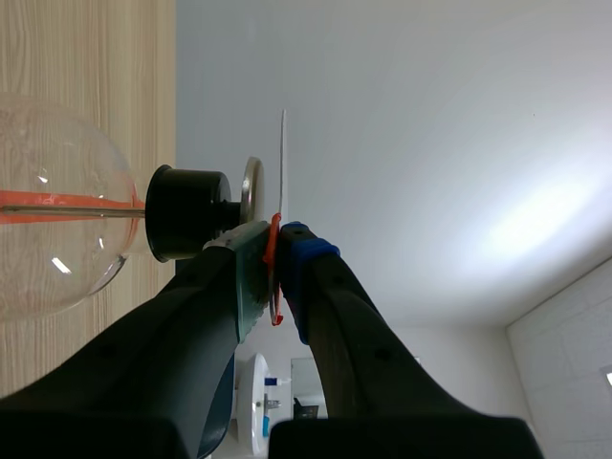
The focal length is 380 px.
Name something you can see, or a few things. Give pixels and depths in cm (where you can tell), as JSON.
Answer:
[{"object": "metal cap", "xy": [251, 195]}, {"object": "black stopper", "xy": [187, 225], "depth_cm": 14.7}]

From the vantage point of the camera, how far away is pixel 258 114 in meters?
1.19

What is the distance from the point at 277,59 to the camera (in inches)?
40.61

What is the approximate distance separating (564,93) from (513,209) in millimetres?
591

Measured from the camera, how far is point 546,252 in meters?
1.88

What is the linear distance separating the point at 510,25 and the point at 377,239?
1.05 metres

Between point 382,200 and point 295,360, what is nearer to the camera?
point 382,200

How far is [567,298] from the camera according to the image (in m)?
2.20

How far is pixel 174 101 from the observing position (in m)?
0.52

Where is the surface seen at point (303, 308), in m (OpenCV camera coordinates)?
(-0.002, 0.023, 0.105)

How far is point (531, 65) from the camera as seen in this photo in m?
1.04

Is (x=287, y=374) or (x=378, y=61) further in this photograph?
(x=287, y=374)

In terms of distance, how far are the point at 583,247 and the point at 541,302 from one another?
2.319 ft

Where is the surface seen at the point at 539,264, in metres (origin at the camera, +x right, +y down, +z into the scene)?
(1.224, 0.199, 1.988)

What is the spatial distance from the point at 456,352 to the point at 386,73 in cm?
232.1

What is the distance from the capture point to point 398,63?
104.3 cm

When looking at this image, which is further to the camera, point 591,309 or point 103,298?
point 591,309

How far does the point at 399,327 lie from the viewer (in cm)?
282.1
